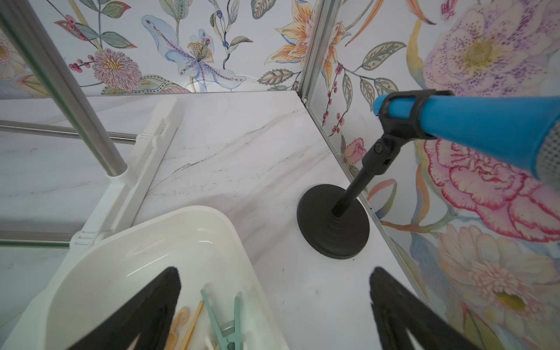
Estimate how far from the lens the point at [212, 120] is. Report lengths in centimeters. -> 42.7 centimeters
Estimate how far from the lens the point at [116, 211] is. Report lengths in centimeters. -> 24.2 centimeters
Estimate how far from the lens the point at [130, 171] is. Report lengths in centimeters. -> 26.1 centimeters
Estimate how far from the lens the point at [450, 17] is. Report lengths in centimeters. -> 24.8 centimeters
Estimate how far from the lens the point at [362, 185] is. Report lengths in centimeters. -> 24.1 centimeters
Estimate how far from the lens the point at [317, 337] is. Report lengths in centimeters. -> 22.2 centimeters
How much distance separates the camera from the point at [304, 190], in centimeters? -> 34.9 centimeters
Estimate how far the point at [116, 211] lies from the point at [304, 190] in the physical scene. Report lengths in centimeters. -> 27.3 centimeters
